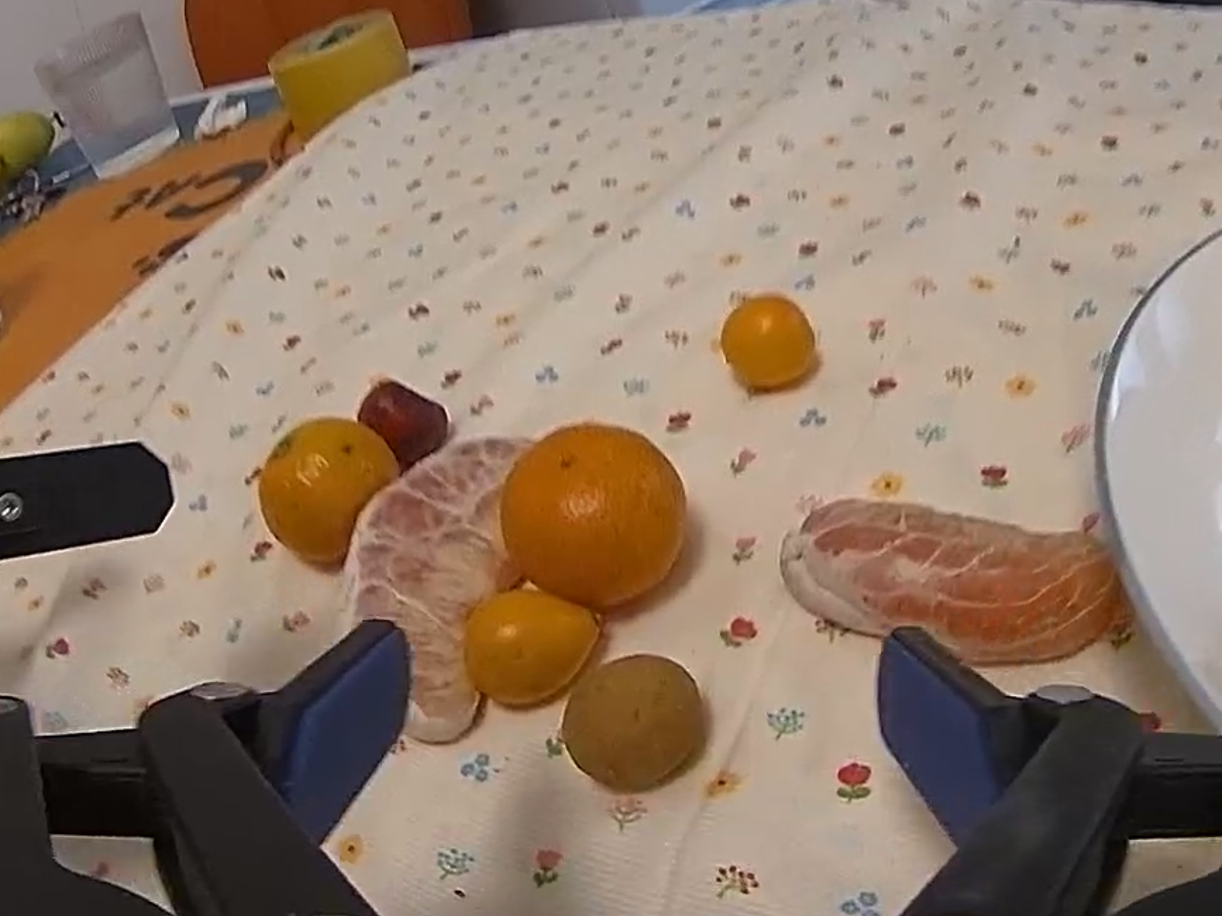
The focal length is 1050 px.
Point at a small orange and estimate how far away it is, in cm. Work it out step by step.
Position in the image: (768, 340)
Edges: (745, 296), (791, 389)
Apparent size = sqrt((791 - 745)^2 + (389 - 296)^2) = 104 px
Physical size: about 2.8 cm
Depth = focal length * physical size / apparent size = 1050 * 2.8 / 104 = 28.3 cm
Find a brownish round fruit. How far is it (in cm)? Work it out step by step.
Position in the image: (633, 722)
Edges: (570, 755), (701, 689)
Apparent size = sqrt((701 - 570)^2 + (755 - 689)^2) = 147 px
Physical size: about 2.9 cm
Depth = focal length * physical size / apparent size = 1050 * 2.9 / 147 = 20.7 cm
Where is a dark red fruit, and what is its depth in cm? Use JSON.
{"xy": [405, 419], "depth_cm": 29.1}
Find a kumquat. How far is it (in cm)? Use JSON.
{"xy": [526, 647], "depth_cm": 21.7}
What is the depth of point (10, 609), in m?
0.297
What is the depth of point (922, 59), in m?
0.443
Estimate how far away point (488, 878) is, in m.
0.189
